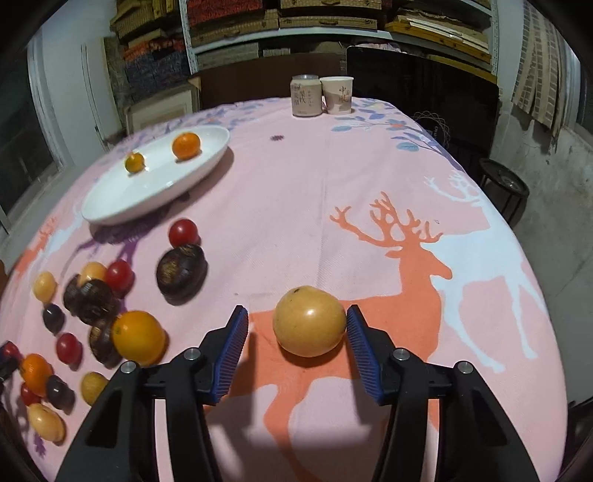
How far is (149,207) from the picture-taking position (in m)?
0.207

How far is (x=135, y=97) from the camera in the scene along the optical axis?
3.538 ft

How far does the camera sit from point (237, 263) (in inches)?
6.97

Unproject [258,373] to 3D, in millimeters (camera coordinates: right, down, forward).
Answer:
(-24, 71, 121)

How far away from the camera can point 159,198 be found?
0.207m

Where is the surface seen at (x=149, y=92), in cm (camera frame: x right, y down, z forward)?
(-107.7, -116.1, 107.4)

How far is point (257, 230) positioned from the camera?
0.200 m

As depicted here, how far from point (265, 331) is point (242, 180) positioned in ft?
0.620

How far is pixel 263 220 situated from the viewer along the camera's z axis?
20.9cm

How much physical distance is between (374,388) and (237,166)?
0.968ft

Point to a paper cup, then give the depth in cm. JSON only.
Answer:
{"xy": [336, 95], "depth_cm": 38.5}

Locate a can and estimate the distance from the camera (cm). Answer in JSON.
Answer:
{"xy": [306, 95], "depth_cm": 38.0}

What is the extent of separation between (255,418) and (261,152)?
0.321m

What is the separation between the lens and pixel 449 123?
0.990 m

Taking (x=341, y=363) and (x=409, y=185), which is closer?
(x=341, y=363)

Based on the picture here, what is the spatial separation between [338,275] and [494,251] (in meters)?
0.157

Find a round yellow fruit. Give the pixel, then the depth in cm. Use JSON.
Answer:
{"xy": [310, 326], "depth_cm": 10.6}

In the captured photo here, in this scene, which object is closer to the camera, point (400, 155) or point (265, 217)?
point (265, 217)

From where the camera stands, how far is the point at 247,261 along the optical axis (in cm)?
17.8

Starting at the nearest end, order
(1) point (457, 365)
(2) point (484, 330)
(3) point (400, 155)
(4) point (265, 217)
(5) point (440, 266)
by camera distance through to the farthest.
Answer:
1. (1) point (457, 365)
2. (2) point (484, 330)
3. (5) point (440, 266)
4. (4) point (265, 217)
5. (3) point (400, 155)
